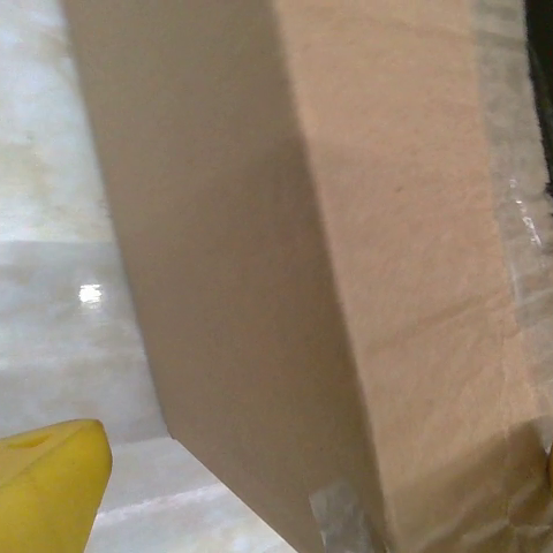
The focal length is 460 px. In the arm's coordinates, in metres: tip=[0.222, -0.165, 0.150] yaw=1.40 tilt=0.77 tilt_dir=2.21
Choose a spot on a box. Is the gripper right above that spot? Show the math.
Box: at (345, 265)
Going straight down, the gripper lands at: (329, 445)
Offset right in the picture ≈ -0.013 m (measured in the arm's xy plane; from this camera angle, the point appears right of the landing spot)
Offset up in the picture ≈ 0.034 m
Picture right, in the arm's axes = (cos(yaw), sin(yaw)) = (cos(1.40), sin(1.40)) = (0.170, 0.985)
Picture up, in the arm's axes = (-sin(yaw), cos(yaw)) = (-0.985, 0.170)
Move = offset right · picture right + offset up · picture up = -0.013 · (0.170, 0.985) + 0.034 · (-0.985, 0.170) = (-0.036, -0.007) m
Target = tip + move = (0.222, -0.165) + (-0.036, -0.007) = (0.186, -0.172) m
Distance to move = √((-0.036)² + (-0.007)²) = 0.037 m
Lined up (within 0.02 m)? 0.037 ≥ 0.02, so no
